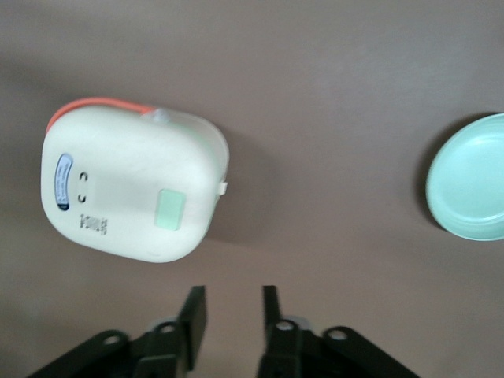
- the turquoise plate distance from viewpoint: 46.8 cm
